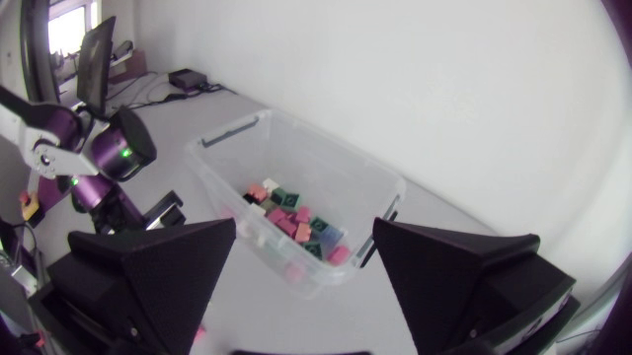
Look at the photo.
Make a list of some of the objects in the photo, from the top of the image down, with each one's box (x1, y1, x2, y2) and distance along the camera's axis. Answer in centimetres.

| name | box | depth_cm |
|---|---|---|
| clear plastic bin | [187, 109, 405, 298] | 36.0 |
| pink toy block | [248, 183, 268, 202] | 44.1 |
| dark green toy block | [270, 187, 287, 205] | 43.9 |
| dark green toy block | [280, 193, 300, 213] | 41.5 |
| pink toy block | [294, 206, 311, 223] | 41.1 |
| pink toy block | [267, 208, 286, 224] | 40.3 |
| pink toy block | [276, 219, 297, 237] | 38.8 |
| pink toy block | [294, 223, 311, 243] | 37.8 |
| blue toy block | [318, 226, 343, 254] | 38.6 |
| pink toy block | [328, 246, 351, 266] | 35.3 |

